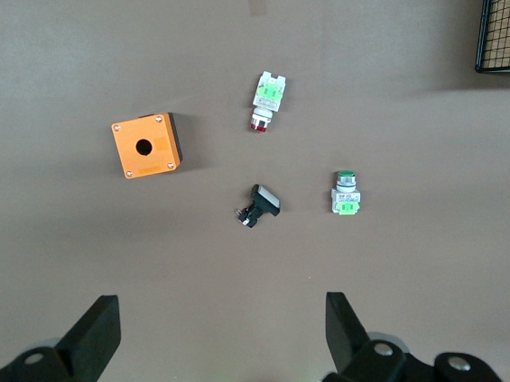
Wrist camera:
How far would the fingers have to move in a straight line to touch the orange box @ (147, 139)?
341mm

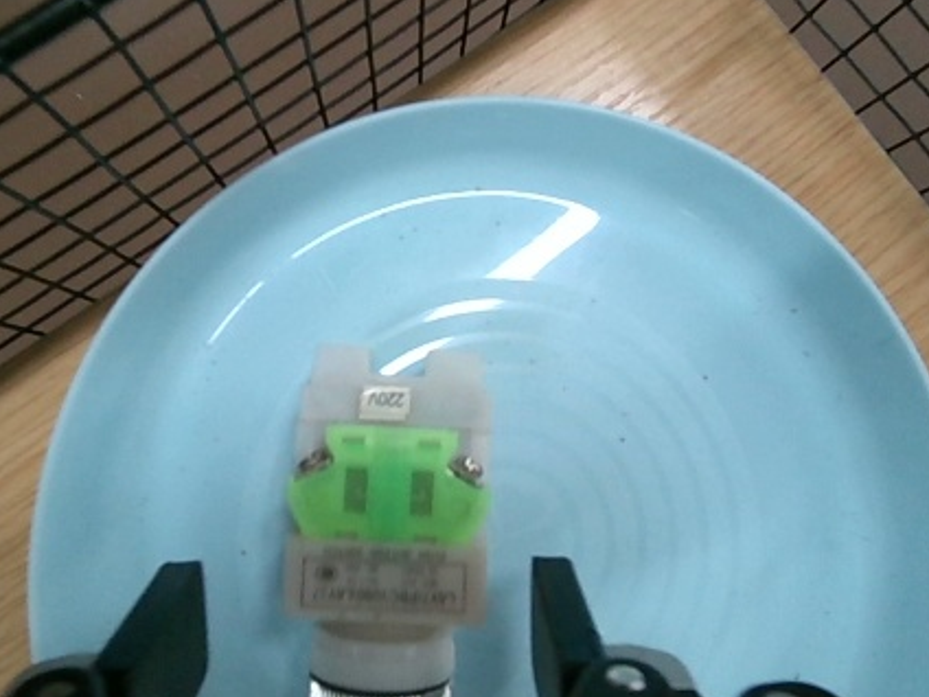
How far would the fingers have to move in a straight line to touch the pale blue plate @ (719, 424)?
90mm

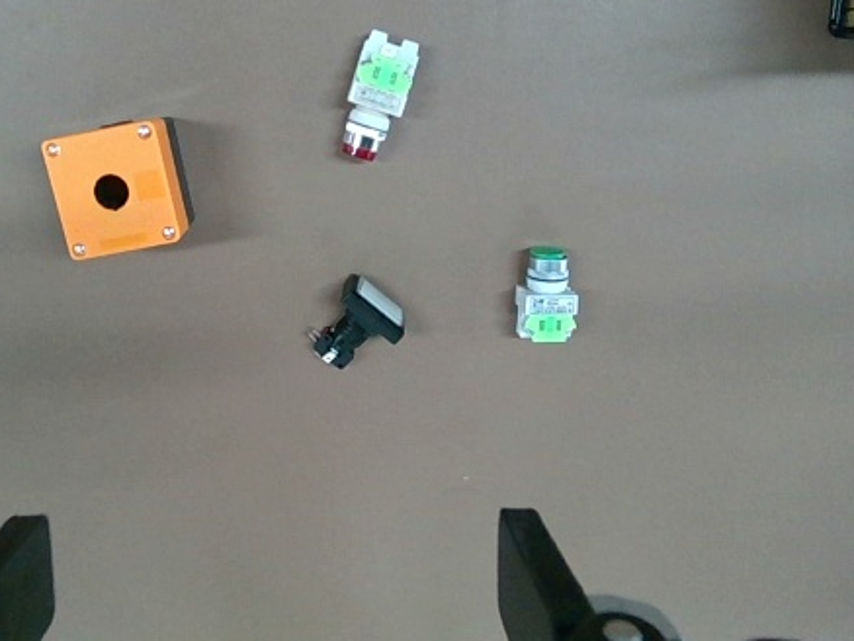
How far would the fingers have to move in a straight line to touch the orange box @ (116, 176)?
346mm

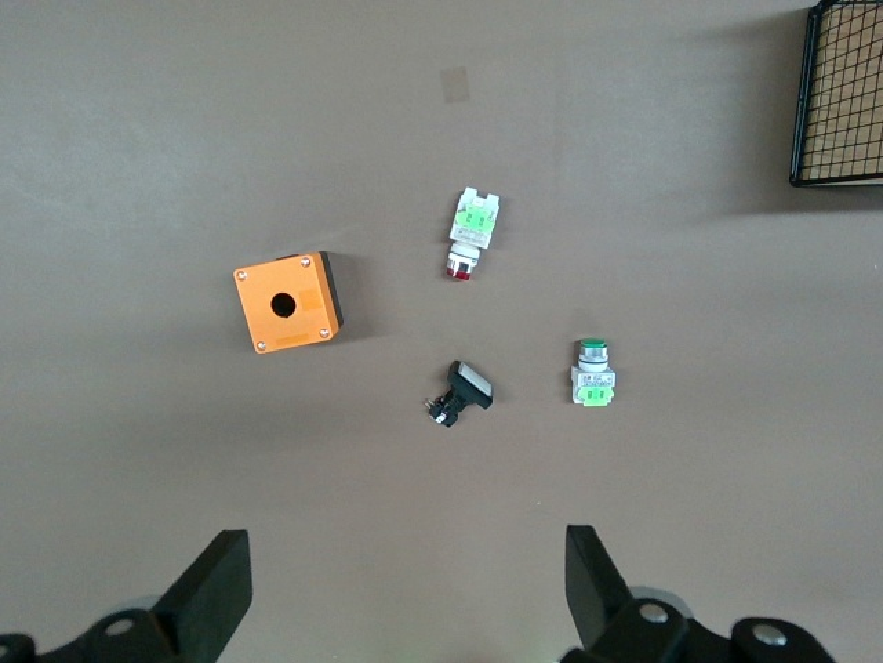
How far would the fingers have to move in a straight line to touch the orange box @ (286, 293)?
345mm

